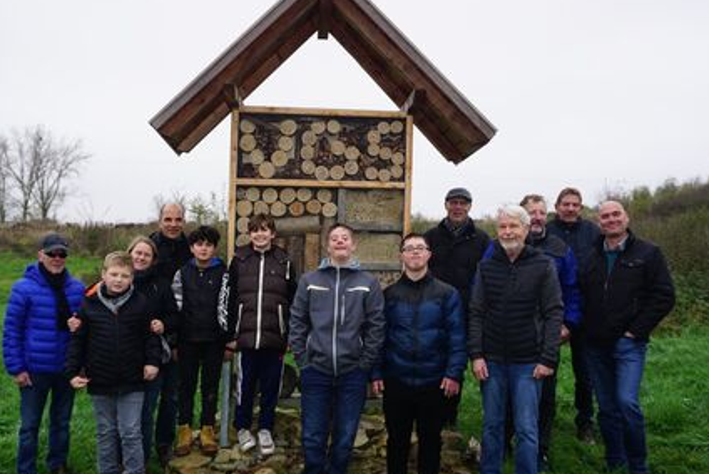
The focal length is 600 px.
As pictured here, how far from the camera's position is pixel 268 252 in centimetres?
499

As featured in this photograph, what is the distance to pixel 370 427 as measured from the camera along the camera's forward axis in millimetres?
5548

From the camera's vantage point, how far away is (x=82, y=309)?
4.45m

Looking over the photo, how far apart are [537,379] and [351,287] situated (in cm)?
154

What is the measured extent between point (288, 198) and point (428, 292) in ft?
6.53

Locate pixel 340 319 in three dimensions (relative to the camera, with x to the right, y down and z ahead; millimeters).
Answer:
(-107, 604, 4368)

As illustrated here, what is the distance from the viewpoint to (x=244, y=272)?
494 centimetres

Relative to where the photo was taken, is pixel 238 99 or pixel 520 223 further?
pixel 238 99

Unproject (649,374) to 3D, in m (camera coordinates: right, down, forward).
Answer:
(4.26, 1.99, 8.72)

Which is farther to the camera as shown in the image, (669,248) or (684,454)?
(669,248)

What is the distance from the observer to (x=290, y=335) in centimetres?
448

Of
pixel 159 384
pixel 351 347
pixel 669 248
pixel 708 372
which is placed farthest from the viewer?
pixel 669 248

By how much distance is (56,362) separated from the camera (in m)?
4.60

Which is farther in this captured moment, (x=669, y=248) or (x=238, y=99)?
(x=669, y=248)

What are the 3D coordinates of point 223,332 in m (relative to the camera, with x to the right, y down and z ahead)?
(-1.11, 0.80, 4.97)

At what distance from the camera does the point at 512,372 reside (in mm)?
4491

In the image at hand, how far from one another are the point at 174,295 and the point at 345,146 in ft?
7.30

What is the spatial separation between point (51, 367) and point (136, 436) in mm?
883

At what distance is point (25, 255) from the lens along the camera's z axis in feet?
89.5

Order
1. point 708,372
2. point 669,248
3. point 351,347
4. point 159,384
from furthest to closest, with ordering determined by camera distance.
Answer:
point 669,248 > point 708,372 > point 159,384 > point 351,347

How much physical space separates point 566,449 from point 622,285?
182cm

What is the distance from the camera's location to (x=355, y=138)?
6008 mm

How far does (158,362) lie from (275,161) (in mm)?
2281
